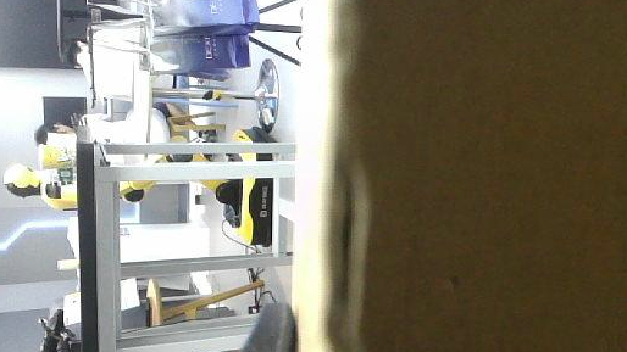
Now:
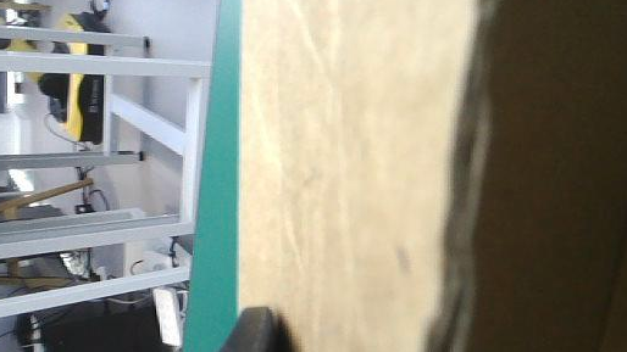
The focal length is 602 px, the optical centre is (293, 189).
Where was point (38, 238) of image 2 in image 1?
[215, 336]
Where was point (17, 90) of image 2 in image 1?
[197, 202]
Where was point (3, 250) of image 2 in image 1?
[184, 347]
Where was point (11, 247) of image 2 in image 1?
[191, 345]
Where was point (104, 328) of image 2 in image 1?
out of view
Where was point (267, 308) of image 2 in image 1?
moved
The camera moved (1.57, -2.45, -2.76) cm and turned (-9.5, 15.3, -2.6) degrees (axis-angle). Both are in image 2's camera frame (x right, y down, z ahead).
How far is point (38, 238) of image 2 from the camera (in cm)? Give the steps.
Match in image 1: (215, 336)
Lens distortion: small
Without the rotation = (215, 336) rotated by (9.5, -15.3, 2.6) degrees = (41, 232)
Parallax in y = 232 − 238 = -6 px, too small to triangulate
Depth ≈ 231.5 cm
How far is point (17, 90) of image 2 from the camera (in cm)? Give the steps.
Match in image 1: (197, 202)
Lens distortion: small
Without the rotation = (197, 202) rotated by (9.5, -15.3, 2.6) degrees = (20, 89)
Parallax in x = 20 − 17 = 3 px, too small to triangulate
Depth ≈ 518.2 cm
